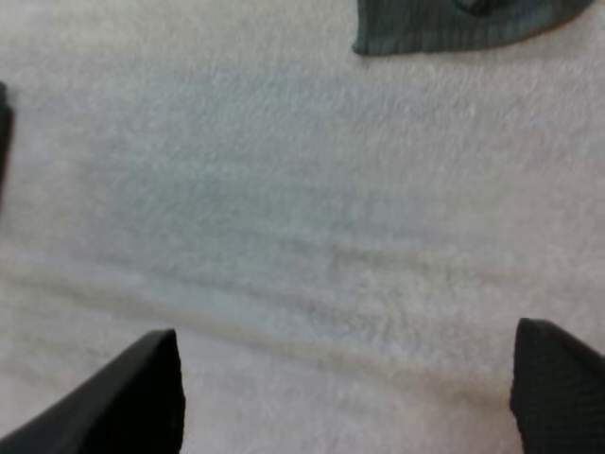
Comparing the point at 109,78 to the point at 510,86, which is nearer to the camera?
the point at 510,86

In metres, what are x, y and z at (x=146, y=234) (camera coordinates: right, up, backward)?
(-0.127, 0.001, -0.452)

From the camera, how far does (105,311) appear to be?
44.1 cm

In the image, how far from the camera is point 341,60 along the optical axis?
44.6 cm

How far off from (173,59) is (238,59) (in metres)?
0.064

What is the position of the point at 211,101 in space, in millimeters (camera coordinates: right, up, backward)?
(-81, 110, -475)

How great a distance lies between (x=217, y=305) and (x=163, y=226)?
0.274ft

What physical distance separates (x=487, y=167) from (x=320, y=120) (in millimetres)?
128

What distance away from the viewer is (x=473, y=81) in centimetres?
40.4

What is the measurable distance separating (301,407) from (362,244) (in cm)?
11.4

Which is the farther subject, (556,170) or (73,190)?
(73,190)

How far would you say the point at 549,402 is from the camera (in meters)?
0.098

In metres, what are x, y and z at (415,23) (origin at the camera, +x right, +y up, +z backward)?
(0.077, 0.155, -0.421)

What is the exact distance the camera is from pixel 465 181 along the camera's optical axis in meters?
0.383

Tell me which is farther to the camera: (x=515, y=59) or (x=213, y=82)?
(x=213, y=82)

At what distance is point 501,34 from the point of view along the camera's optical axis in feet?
1.311

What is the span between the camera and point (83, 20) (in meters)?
0.556

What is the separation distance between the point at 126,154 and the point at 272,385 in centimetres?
23.6

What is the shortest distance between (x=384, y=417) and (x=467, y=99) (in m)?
0.220

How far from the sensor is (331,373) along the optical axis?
1.217 ft

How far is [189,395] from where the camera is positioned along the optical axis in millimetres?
397
